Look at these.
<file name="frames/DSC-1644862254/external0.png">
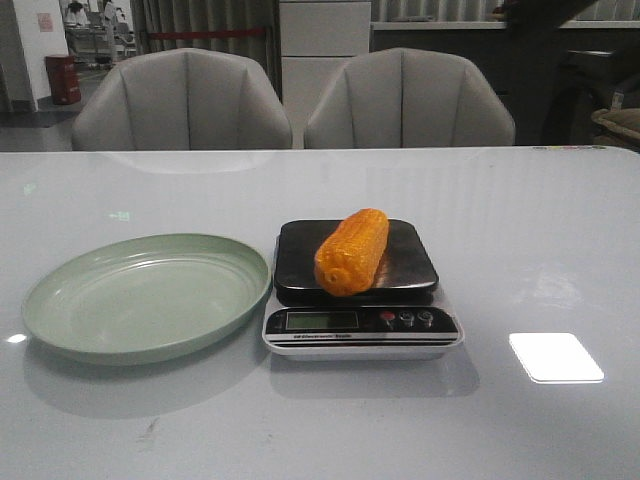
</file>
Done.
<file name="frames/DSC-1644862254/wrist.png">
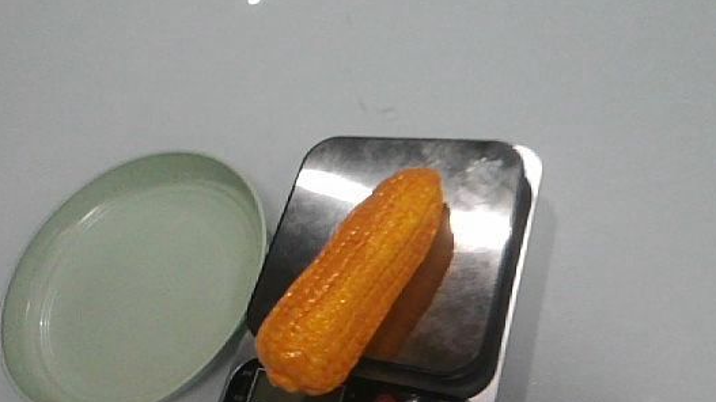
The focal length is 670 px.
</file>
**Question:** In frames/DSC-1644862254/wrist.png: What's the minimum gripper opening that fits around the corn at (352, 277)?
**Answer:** 4.4 centimetres

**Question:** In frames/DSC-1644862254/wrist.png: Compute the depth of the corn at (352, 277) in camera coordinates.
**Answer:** 31.7 centimetres

